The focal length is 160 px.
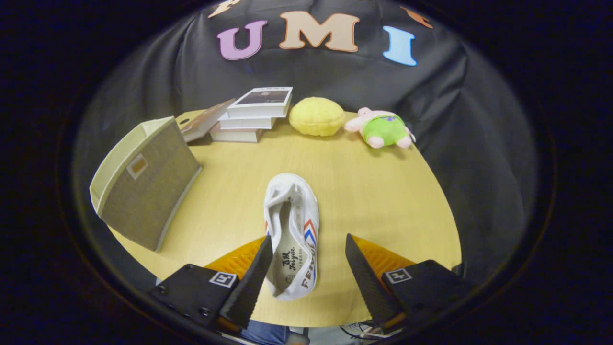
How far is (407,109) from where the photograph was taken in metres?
0.631

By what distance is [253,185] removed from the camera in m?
0.329

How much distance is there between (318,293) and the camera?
0.584 ft

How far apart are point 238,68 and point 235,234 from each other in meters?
0.936

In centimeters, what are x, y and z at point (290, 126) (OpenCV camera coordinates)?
(-6.9, -21.0, 51.9)

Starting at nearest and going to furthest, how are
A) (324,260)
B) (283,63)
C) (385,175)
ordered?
(324,260) → (385,175) → (283,63)

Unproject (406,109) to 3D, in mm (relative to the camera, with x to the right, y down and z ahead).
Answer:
(502, -417, 630)

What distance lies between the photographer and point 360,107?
2.302 feet

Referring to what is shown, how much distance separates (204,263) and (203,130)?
16.77 inches

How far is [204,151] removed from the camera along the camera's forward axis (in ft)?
1.316

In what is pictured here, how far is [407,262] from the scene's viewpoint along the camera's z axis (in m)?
0.082

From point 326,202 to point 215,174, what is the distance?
0.931 ft

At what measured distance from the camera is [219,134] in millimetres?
419

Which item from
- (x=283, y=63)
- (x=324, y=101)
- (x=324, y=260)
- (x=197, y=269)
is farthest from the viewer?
(x=283, y=63)

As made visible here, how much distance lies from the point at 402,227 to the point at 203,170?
0.497m

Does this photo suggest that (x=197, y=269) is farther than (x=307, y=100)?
No

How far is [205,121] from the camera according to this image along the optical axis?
1.308 feet

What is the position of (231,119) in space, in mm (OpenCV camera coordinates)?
(-231, -200, 391)

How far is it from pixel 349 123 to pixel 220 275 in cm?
49.0

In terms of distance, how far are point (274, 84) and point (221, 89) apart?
33.9 centimetres

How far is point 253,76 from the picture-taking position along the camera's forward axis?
0.656 metres

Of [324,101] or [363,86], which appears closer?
[324,101]

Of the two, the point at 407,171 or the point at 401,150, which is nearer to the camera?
the point at 407,171
